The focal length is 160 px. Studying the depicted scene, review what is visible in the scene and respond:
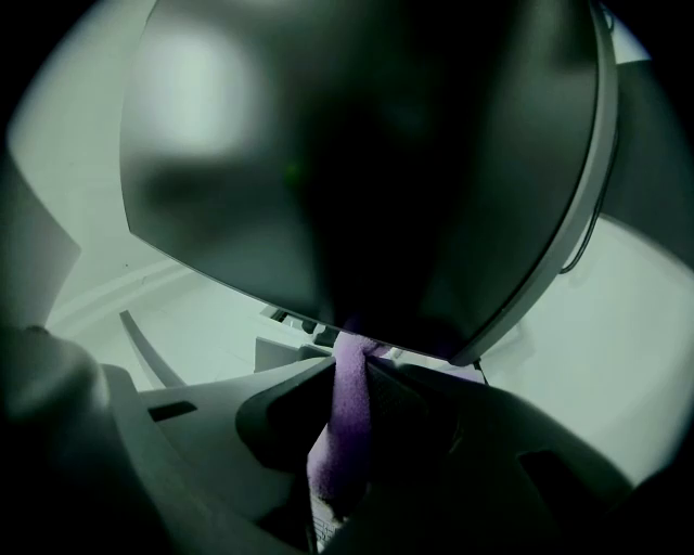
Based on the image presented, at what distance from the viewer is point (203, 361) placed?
1.038m

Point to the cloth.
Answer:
(346, 416)

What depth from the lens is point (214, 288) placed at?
1.900 meters

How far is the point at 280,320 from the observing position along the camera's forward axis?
2.331 meters

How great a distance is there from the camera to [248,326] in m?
1.593

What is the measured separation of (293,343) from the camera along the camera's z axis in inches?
63.56

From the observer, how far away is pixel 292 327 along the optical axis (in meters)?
1.804

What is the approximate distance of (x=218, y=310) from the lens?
1613 millimetres

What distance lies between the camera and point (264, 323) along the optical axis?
172.1 cm
